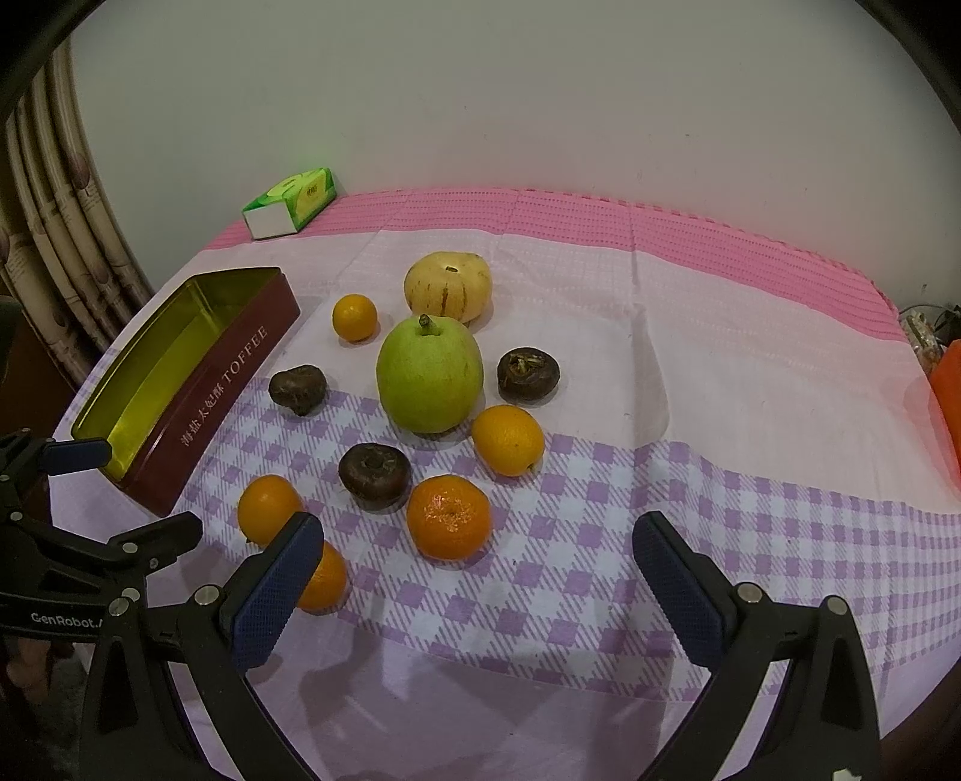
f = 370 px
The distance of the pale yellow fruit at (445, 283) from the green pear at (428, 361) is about 8.8 cm.
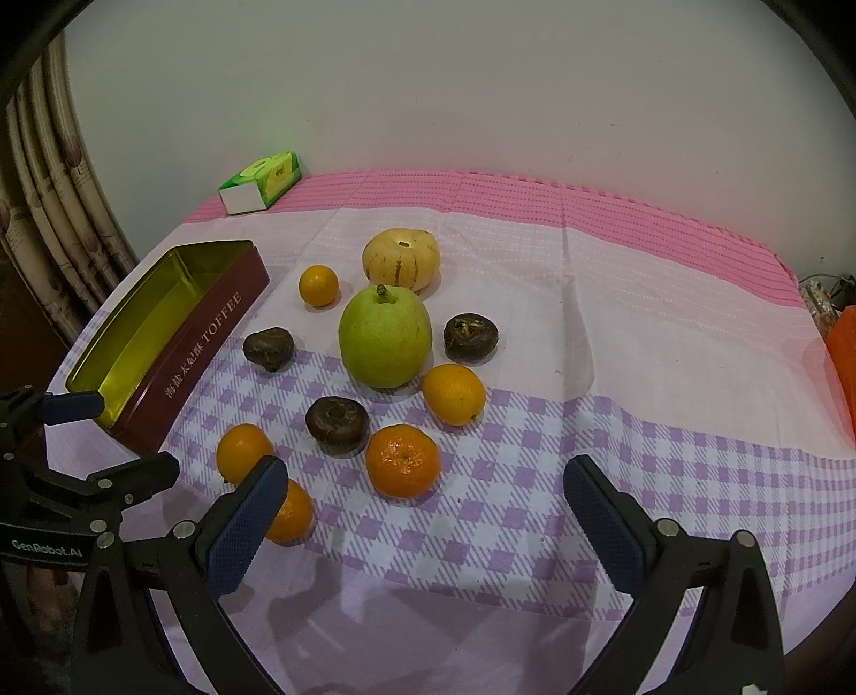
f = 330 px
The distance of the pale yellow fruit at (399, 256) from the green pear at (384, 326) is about 8.8 cm.
